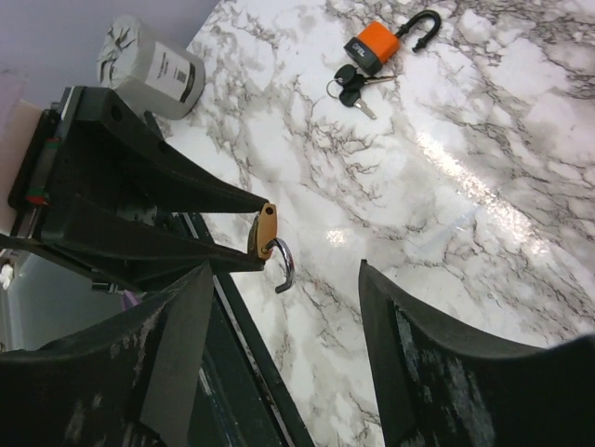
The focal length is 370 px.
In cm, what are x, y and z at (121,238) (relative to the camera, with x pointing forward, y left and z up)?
(17.0, 8.4, -0.6)

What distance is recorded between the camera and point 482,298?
0.950 feet

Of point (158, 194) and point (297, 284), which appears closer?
point (158, 194)

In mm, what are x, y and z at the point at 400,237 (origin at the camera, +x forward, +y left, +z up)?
(337, -93, -11)

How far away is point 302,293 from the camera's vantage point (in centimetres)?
38.6

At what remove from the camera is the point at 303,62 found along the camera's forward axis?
17.58 inches

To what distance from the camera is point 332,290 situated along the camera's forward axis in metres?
0.367

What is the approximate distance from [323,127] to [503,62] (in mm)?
181

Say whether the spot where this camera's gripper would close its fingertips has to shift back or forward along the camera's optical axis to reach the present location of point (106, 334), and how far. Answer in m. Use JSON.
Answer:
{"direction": "back", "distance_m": 0.070}

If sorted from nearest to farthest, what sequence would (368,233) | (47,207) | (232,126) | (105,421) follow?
(105,421) < (47,207) < (368,233) < (232,126)

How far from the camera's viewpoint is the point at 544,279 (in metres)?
0.268

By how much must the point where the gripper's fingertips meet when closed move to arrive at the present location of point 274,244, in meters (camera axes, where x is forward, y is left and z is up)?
(0.079, 0.010, 0.008)

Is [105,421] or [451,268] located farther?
[451,268]

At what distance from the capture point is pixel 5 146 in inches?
5.65

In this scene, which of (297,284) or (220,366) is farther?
(220,366)

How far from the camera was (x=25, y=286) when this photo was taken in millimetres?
788

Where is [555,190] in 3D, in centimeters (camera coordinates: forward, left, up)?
(27.5, -19.5, 2.7)

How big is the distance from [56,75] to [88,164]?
0.536 metres

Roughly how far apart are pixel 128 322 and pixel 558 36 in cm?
36.9

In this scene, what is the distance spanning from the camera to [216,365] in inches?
17.16

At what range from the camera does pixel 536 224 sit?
278 millimetres

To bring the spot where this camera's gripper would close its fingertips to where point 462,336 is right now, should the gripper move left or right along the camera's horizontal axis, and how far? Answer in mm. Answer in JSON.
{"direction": "right", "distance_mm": 40}

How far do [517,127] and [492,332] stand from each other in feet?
0.551

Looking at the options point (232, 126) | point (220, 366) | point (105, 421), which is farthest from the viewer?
point (232, 126)

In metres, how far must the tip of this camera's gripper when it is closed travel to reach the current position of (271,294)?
0.267

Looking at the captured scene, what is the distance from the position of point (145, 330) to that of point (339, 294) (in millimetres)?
291

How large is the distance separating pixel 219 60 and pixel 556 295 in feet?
1.681
